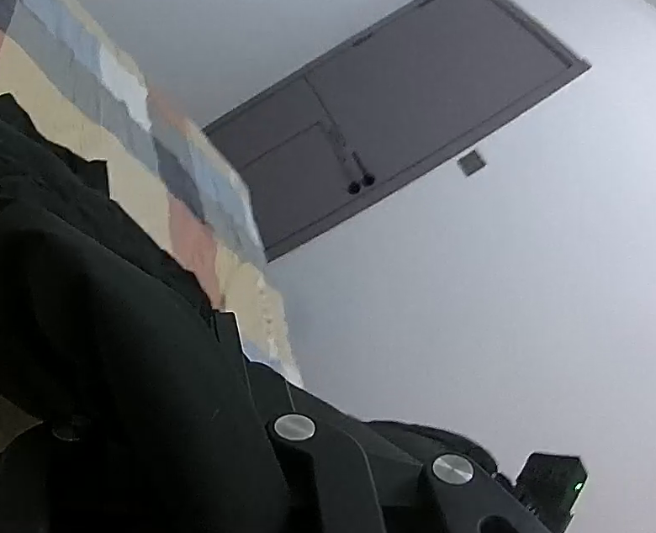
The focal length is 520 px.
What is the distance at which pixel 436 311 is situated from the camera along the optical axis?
1.749 metres

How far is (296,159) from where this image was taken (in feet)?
7.319

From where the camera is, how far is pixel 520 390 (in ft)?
5.062

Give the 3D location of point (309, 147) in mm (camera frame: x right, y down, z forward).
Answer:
(-76, -515, 2231)

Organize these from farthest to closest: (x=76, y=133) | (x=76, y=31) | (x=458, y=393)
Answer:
1. (x=458, y=393)
2. (x=76, y=31)
3. (x=76, y=133)

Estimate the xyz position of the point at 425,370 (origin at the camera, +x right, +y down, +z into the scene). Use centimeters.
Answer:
(33.4, 34.2, 168.0)

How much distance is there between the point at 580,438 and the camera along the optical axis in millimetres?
1404

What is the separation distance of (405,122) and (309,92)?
548mm

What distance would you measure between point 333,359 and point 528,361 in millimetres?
671

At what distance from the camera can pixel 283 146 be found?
2.292 metres

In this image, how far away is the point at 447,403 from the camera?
5.265 ft

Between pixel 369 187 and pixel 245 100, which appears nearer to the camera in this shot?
pixel 369 187

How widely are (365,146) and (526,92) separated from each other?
728mm

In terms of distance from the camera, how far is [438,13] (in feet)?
7.532

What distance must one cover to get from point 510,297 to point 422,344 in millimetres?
334

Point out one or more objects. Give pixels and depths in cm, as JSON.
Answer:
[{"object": "grey door", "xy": [404, 107], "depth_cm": 213.3}]

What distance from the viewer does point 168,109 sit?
1268 mm

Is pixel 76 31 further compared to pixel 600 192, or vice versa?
pixel 600 192
